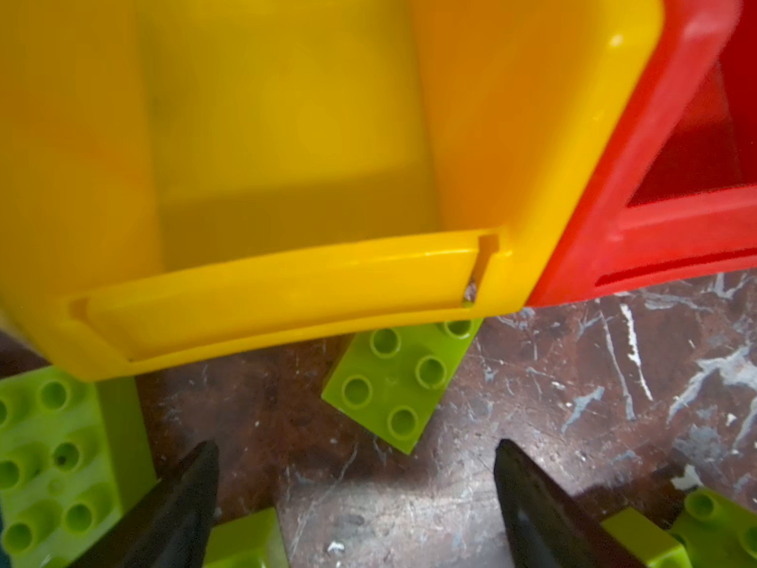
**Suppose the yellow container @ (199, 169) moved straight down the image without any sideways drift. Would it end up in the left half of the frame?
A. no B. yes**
B. yes

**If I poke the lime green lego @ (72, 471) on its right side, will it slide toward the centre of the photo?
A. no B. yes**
A. no

